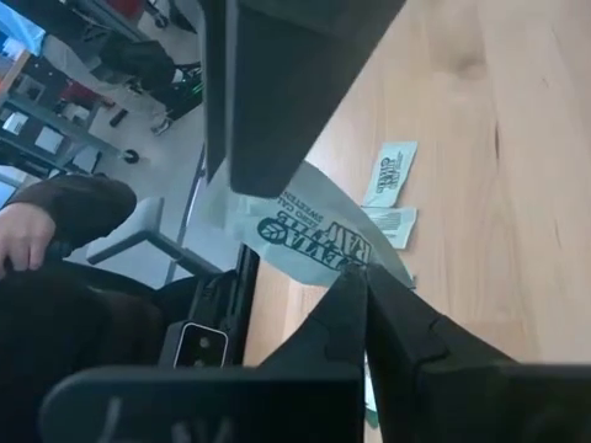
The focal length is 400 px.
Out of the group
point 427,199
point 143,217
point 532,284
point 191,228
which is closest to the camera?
point 532,284

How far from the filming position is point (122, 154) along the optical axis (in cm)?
409.4

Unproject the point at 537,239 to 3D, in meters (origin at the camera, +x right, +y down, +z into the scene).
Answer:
(0.140, 0.010, 0.219)

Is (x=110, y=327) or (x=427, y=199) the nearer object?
(x=427, y=199)

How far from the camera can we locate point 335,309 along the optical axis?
7.6cm

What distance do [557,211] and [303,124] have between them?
0.202 m

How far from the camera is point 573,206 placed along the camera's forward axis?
213 mm

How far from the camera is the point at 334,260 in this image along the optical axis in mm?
110

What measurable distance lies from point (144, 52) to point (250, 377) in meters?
0.734

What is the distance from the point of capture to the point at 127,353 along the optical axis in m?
0.748

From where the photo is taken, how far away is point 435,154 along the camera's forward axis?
0.298m

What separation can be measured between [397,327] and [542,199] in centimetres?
20.4

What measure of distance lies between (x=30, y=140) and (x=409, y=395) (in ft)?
15.599

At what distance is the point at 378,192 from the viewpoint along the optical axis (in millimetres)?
320

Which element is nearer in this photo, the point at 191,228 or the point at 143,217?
the point at 143,217

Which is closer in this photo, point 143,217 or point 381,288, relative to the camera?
point 381,288

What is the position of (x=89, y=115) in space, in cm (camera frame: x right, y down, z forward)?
(-214.9, -111.6, 434.0)

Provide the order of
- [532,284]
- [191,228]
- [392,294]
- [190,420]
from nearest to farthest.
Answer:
[190,420], [392,294], [532,284], [191,228]

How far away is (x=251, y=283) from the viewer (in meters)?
0.389

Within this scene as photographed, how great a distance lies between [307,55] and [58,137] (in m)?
4.683

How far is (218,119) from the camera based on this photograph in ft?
0.369

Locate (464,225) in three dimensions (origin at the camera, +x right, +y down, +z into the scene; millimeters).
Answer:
(112, 3, 256)

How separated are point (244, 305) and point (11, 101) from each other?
433.4cm
